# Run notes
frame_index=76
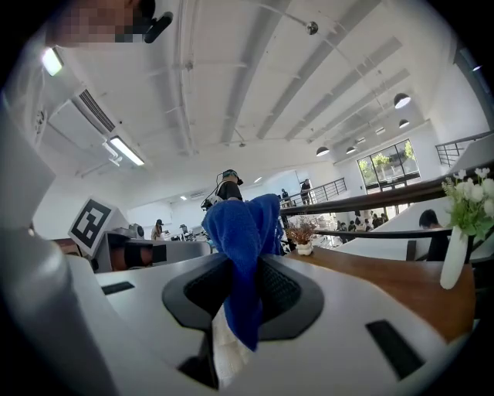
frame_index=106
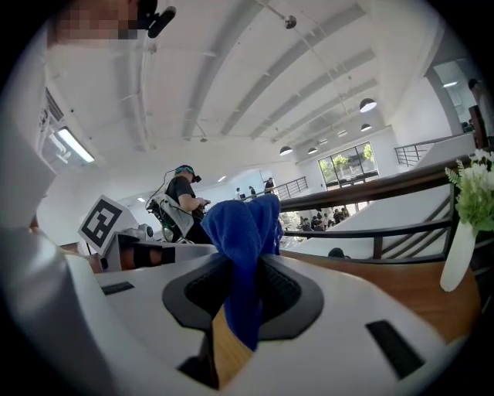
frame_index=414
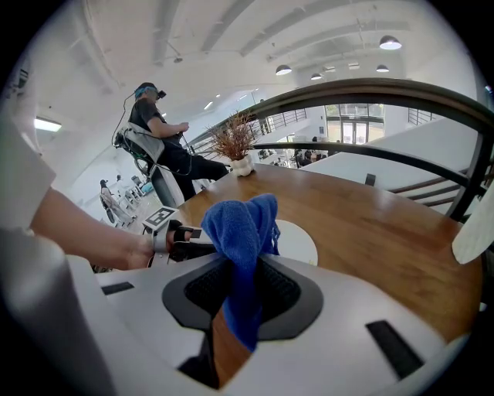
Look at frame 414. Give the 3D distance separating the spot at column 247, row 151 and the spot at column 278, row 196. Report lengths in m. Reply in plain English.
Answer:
That's roughly 0.27 m.
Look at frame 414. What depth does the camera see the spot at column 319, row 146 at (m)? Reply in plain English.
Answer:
About 0.42 m.
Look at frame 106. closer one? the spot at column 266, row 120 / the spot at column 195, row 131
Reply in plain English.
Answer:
The spot at column 195, row 131 sits closer.
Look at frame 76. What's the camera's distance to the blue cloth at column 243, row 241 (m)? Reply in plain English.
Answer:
Somewhere near 0.10 m.
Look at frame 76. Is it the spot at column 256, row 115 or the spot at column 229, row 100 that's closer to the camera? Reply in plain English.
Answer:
Closer: the spot at column 229, row 100
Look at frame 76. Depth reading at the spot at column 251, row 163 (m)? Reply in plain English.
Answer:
It's roughly 4.43 m from the lens.
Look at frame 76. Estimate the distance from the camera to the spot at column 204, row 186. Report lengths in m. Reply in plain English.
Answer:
Somewhere near 3.77 m.
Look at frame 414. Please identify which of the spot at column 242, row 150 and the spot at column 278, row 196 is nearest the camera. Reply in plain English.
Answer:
The spot at column 278, row 196, it seems.
